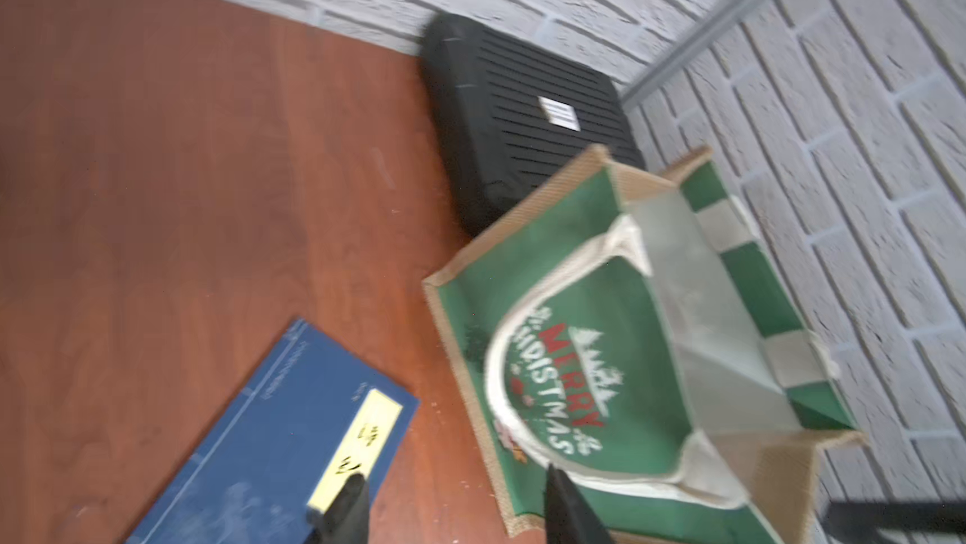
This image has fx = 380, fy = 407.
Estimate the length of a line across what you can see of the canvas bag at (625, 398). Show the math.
Actual size ≈ 29.8 cm
Edges: (484, 458), (803, 324)
Apparent size = √((803 - 484)² + (458 - 324)²) = 346 px
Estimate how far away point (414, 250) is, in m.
0.415
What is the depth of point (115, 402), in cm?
25.5
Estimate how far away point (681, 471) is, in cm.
21.8
